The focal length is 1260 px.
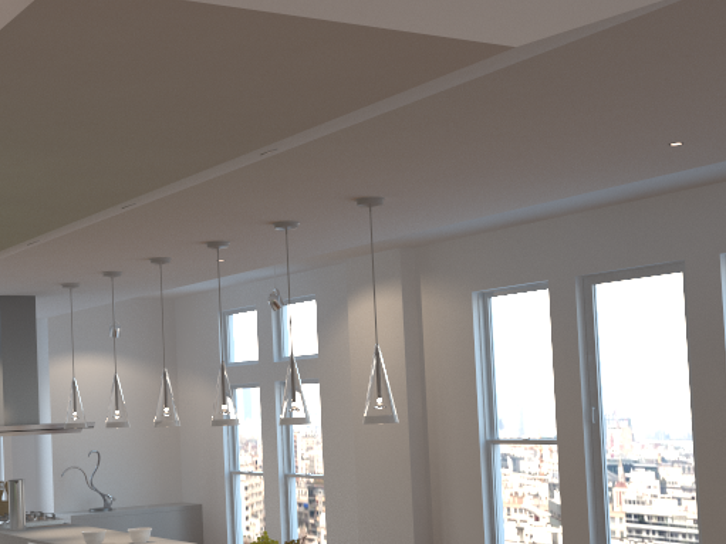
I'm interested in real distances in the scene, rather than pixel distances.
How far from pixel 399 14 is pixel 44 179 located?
1.49 metres

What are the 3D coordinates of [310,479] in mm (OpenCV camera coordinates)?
(-433, 1706, 10280)

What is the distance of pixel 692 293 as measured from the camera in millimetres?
6954

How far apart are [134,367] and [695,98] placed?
28.5 ft

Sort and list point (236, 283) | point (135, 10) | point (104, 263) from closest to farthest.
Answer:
1. point (135, 10)
2. point (104, 263)
3. point (236, 283)

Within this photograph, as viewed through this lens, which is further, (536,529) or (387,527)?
(387,527)

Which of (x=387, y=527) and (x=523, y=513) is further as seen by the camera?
(x=387, y=527)

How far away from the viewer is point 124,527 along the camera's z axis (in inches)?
442

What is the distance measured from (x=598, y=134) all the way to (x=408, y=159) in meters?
0.71

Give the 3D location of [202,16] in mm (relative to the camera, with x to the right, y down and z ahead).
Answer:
(-259, -410, 2035)

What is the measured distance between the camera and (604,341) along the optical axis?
7592mm

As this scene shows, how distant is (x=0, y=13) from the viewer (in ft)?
6.68

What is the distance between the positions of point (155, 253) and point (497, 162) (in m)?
2.82

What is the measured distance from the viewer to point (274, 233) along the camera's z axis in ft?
21.5

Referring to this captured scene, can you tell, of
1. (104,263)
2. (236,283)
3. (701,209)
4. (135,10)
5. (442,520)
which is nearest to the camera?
(135,10)

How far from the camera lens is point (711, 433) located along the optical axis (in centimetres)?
682

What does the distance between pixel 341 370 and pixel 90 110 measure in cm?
727

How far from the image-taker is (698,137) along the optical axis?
15.1 ft

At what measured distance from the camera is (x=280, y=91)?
255 cm

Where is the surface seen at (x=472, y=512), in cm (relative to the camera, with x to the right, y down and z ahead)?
(73, 161, 844)

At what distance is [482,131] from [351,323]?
5.25 metres

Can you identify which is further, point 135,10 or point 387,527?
point 387,527

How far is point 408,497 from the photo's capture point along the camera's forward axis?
8829 mm
